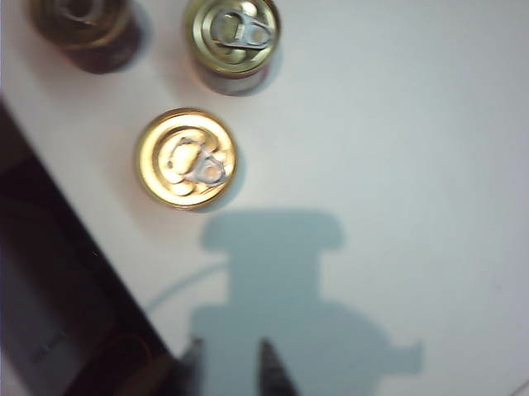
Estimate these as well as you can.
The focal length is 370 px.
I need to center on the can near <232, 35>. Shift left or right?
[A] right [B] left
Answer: [B] left
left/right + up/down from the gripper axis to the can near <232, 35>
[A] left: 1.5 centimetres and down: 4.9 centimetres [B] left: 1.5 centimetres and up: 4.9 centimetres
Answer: [B] left: 1.5 centimetres and up: 4.9 centimetres
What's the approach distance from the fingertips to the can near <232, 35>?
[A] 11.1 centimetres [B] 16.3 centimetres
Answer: [B] 16.3 centimetres
